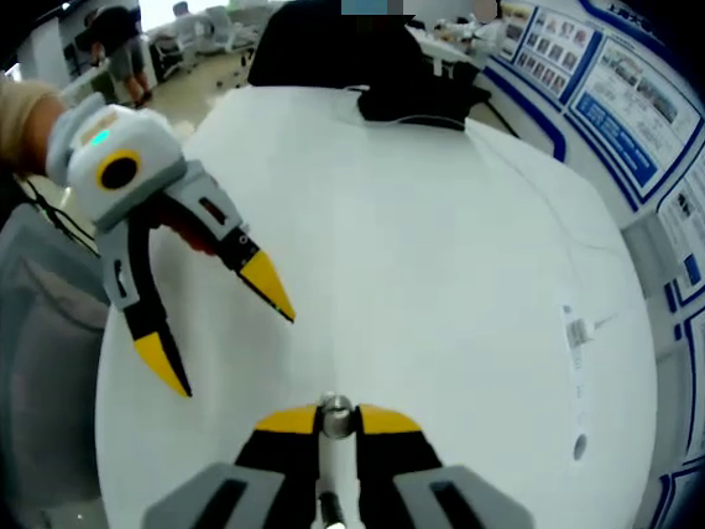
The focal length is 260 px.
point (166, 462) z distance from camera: 13.2 cm.
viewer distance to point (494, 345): 24.2 cm.
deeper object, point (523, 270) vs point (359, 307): Point (523, 270).
